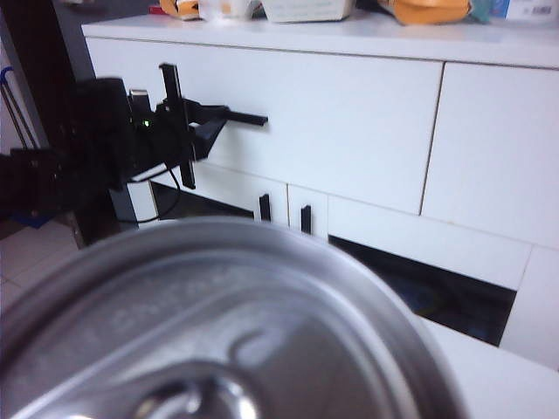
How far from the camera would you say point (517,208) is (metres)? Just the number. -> 0.442
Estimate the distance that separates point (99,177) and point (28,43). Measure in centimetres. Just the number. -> 137.6
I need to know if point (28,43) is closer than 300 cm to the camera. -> yes
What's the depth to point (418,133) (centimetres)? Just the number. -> 46.0
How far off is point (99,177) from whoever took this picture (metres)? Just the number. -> 0.417
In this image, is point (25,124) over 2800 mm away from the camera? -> no
